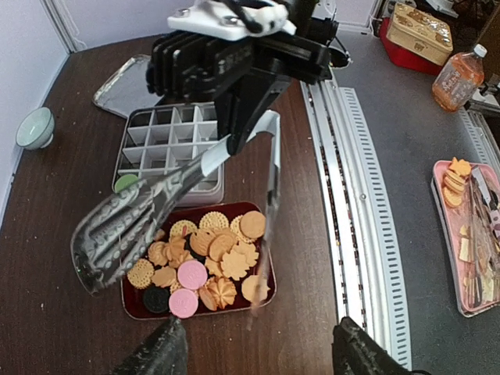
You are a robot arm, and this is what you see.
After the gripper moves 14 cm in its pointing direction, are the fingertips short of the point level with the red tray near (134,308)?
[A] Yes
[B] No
A
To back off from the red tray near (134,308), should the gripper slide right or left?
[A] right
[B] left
A
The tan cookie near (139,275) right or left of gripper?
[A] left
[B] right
A
